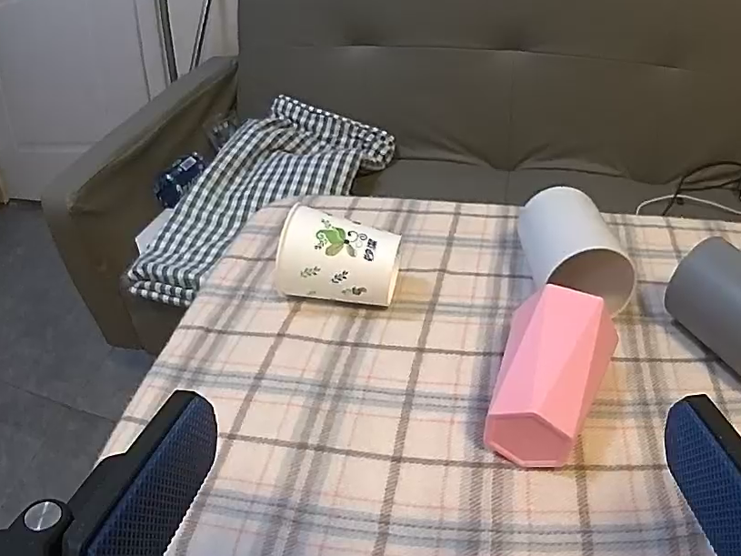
### What's the end-to-end length of the white cup at [340, 259]? Give it in cm. Round it. Format: JSON
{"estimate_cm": 8}

### How much is the width of the white cup at [340, 259]? Give it in cm. Round it. Format: JSON
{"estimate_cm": 6}

### Give the depth of the white cup at [340, 259] relative to the camera. Give it in cm. Round it. Format: JSON
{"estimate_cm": 38}

### How far into the scene is the checked cloth at [209, 210], counting from the camera? Give it in cm. Round it. Format: JSON
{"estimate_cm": 85}

